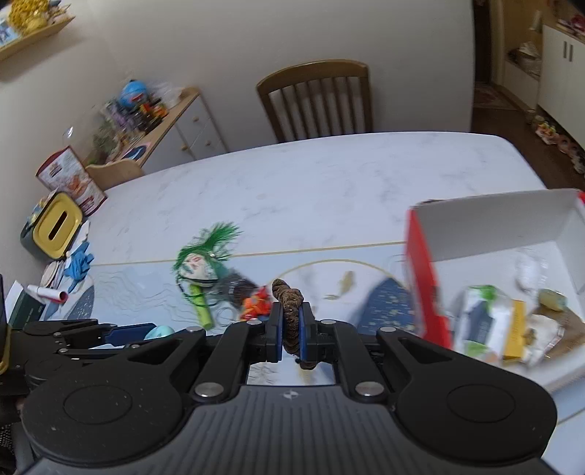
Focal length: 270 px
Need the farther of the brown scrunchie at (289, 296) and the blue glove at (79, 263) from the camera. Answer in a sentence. Ranking the brown scrunchie at (289, 296) and the blue glove at (79, 263) by depth, the farther comes out as the blue glove.
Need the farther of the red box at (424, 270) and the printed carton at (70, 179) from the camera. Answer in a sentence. Ranking the red box at (424, 270) and the printed carton at (70, 179) by depth, the farther comes out as the printed carton.
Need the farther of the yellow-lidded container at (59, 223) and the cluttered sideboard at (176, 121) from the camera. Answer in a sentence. Ranking the yellow-lidded container at (59, 223) and the cluttered sideboard at (176, 121) by depth, the farther comes out as the cluttered sideboard.
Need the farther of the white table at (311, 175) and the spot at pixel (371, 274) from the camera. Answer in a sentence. Ranking the white table at (311, 175) and the spot at pixel (371, 274) by depth, the farther comes out as the white table at (311, 175).
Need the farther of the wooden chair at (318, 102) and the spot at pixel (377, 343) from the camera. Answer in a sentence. Ranking the wooden chair at (318, 102) and the spot at pixel (377, 343) by depth, the farther comes out as the wooden chair at (318, 102).
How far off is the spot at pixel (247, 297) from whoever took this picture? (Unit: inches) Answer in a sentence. The spot at pixel (247, 297) has a depth from the camera of 14.1 in.
